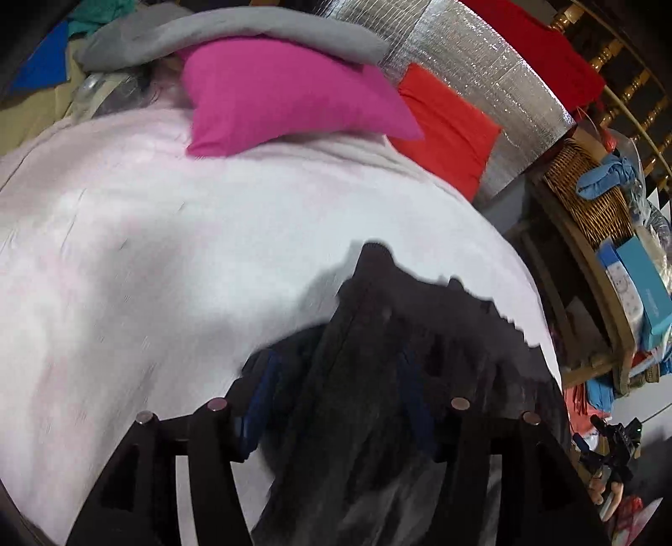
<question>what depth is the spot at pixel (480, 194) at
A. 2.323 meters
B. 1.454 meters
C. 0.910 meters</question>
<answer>C</answer>
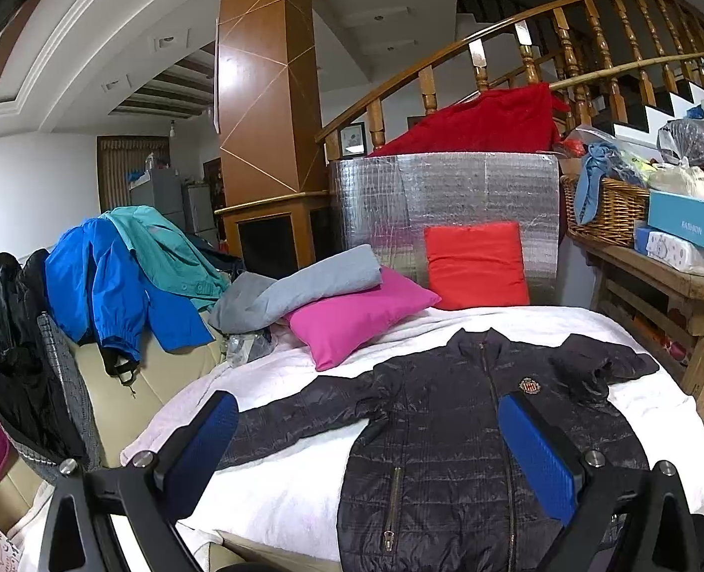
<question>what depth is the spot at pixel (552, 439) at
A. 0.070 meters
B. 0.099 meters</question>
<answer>A</answer>
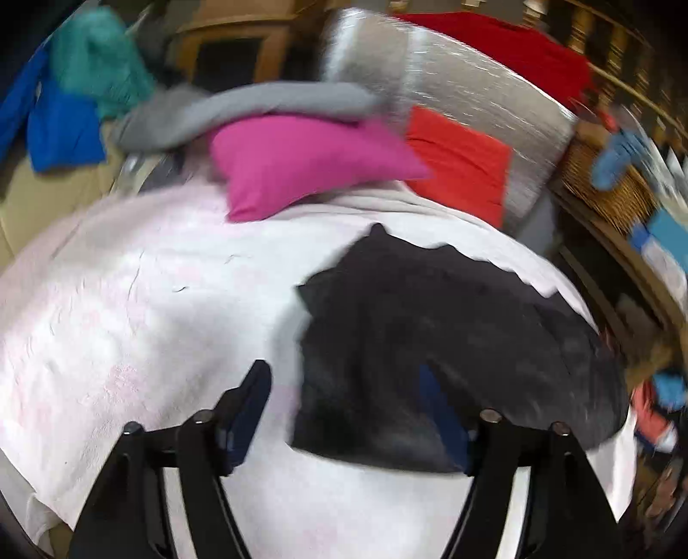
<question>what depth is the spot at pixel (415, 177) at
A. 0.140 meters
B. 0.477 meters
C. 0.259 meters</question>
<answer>B</answer>
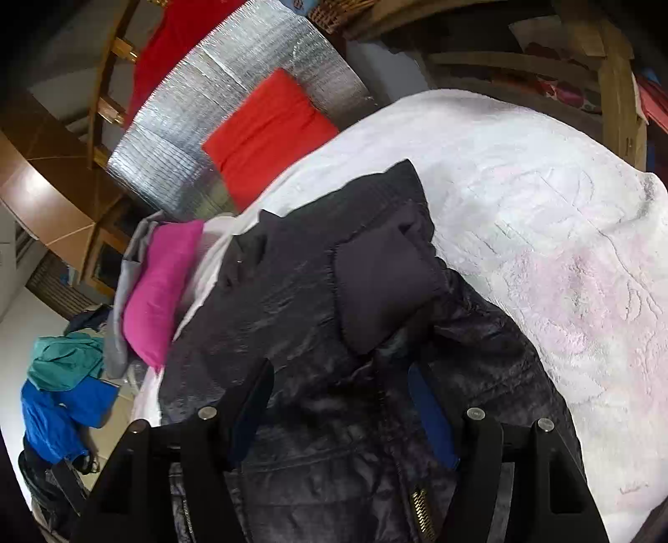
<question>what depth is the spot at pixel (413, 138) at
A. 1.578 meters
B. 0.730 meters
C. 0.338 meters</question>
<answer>C</answer>
